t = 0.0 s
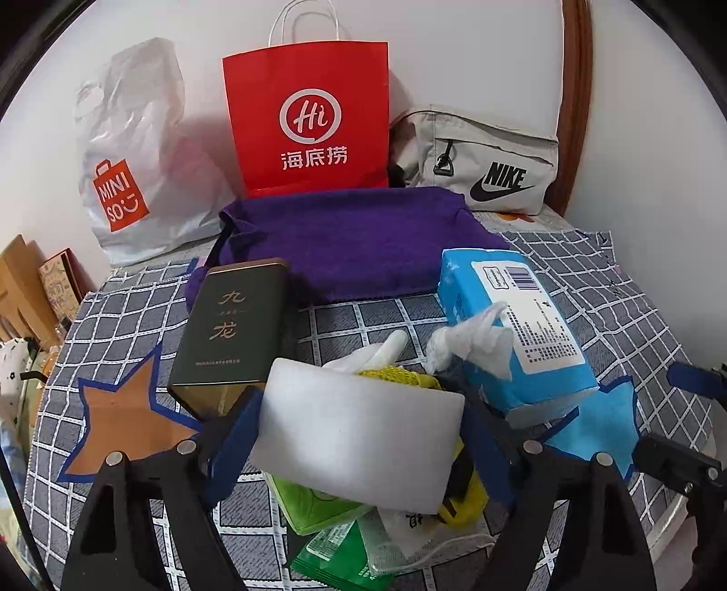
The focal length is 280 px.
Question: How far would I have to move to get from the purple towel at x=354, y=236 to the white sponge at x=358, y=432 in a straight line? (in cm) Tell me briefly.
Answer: Around 29.4 cm, point to point.

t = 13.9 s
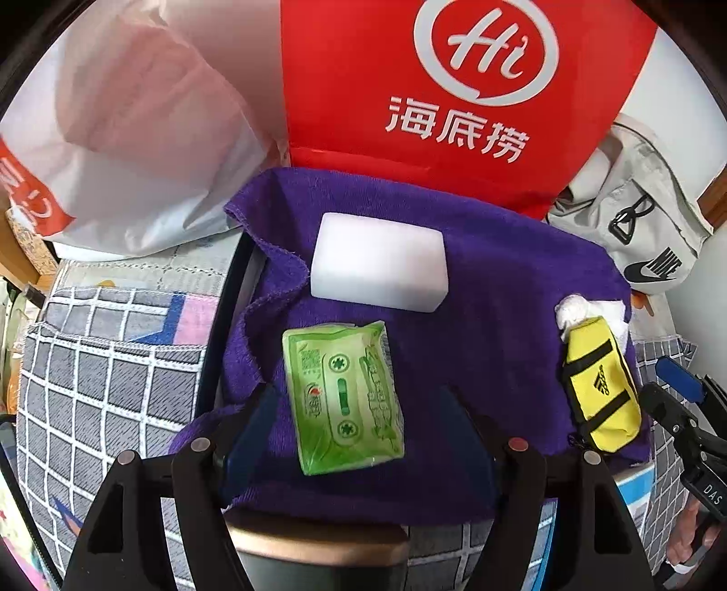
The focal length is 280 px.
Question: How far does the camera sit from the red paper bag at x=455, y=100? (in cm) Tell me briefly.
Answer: That's 12.1 cm.

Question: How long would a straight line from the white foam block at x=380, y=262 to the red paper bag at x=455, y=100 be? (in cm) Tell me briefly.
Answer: Roughly 11.2 cm.

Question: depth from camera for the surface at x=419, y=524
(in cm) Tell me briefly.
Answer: 10.3 cm or so.

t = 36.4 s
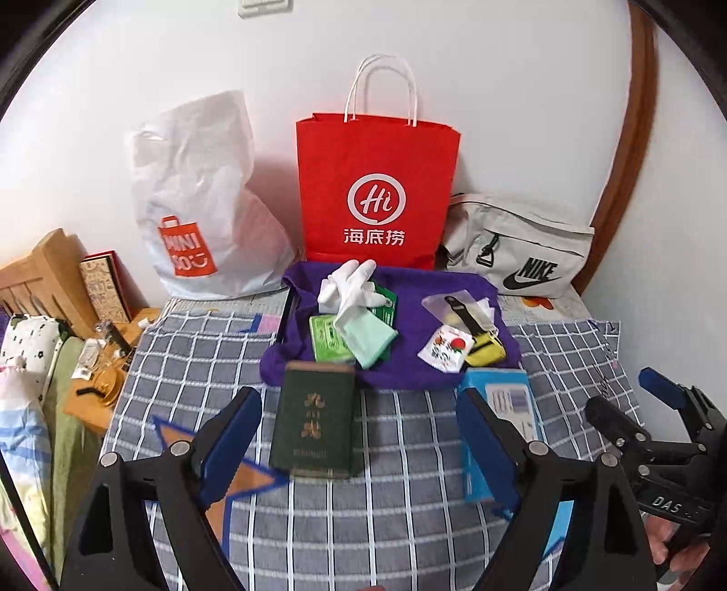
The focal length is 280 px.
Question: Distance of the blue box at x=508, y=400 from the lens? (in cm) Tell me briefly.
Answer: The camera is 28.2 cm from the blue box at x=508, y=400.

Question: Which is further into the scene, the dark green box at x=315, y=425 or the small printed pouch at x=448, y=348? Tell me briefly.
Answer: It's the small printed pouch.

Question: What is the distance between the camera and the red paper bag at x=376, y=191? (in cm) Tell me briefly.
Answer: The camera is 37.3 cm from the red paper bag at x=376, y=191.

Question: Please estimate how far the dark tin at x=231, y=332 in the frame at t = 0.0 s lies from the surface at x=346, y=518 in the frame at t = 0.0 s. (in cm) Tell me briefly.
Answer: I'd say 12.9 cm.

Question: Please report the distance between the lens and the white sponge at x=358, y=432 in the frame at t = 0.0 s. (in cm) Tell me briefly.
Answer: It's about 9.6 cm away.

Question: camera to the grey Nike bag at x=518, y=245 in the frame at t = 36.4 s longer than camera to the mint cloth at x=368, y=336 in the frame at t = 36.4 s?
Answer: yes

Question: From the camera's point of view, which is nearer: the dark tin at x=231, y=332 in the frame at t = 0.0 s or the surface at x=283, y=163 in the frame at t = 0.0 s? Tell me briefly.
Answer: The dark tin at x=231, y=332 in the frame at t = 0.0 s is nearer.

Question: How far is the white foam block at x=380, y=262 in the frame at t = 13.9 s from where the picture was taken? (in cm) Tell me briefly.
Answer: About 15.6 cm from the camera.

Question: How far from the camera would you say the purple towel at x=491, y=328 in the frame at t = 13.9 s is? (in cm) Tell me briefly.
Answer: 18.3 cm from the camera.

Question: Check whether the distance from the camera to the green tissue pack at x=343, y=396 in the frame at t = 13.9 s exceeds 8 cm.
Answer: yes

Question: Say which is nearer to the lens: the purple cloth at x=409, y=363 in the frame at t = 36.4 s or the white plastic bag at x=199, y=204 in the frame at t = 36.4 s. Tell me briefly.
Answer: The white plastic bag is in front.

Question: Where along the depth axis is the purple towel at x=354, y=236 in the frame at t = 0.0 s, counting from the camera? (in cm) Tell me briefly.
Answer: 35.2 cm or so.

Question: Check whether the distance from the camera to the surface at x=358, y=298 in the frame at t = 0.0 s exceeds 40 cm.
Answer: no

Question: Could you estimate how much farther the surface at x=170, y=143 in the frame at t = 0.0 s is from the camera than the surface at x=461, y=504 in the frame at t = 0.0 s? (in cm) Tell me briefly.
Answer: 12.8 cm behind.

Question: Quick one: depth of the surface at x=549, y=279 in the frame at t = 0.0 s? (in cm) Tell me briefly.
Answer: Maybe 29.0 cm.

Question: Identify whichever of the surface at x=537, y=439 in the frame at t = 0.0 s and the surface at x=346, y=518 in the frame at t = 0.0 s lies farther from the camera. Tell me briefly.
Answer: The surface at x=537, y=439 in the frame at t = 0.0 s is further.

